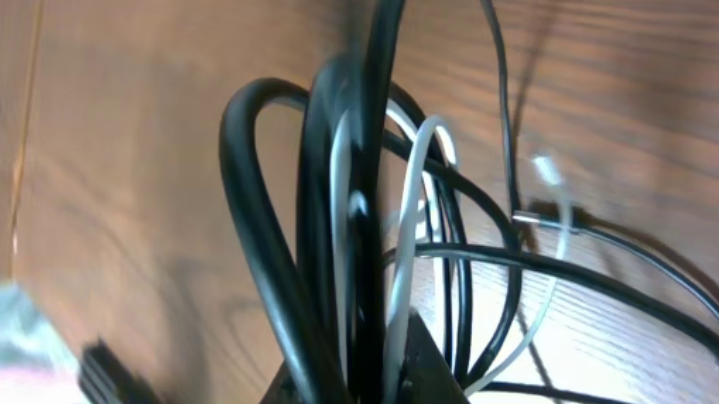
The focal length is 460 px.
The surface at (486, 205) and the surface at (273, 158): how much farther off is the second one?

0.125 m

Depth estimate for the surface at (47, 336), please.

0.922 m

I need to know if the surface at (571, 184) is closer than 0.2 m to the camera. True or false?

False

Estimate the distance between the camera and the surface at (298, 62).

0.380 m

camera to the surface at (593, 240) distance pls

0.250 m

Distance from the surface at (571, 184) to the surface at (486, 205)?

0.048 m

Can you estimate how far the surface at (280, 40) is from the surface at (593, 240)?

0.291 m

